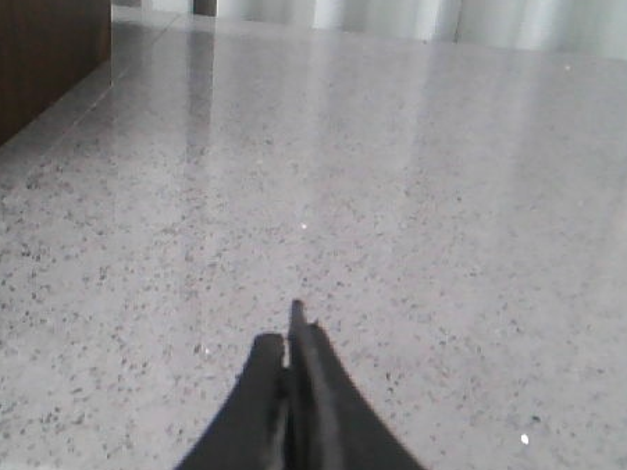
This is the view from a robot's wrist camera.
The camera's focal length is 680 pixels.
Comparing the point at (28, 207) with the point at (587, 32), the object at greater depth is the point at (587, 32).
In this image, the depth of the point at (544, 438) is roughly 23.5 centimetres.
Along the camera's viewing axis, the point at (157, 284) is 28.4 centimetres out.
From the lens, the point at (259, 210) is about 35.3 centimetres away.
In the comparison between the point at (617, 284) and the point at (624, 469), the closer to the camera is the point at (624, 469).
